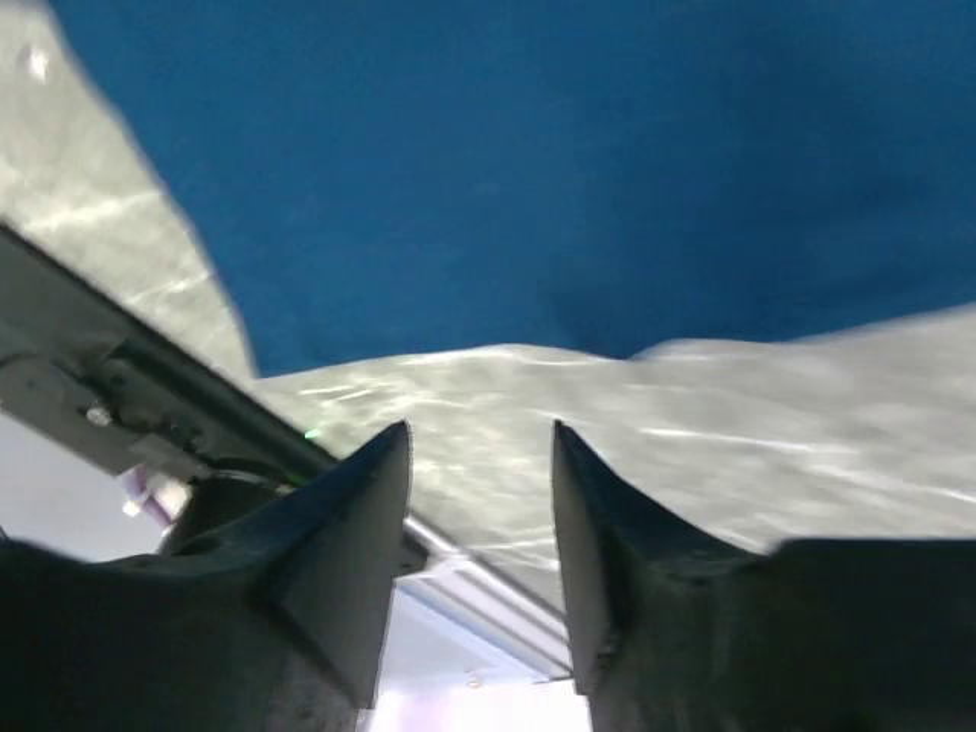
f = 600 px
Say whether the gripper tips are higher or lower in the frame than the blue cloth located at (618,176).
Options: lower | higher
lower
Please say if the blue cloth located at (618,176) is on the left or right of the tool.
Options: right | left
right
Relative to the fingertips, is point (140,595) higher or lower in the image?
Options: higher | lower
lower
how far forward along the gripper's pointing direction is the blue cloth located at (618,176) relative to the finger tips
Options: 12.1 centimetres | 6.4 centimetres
6.4 centimetres
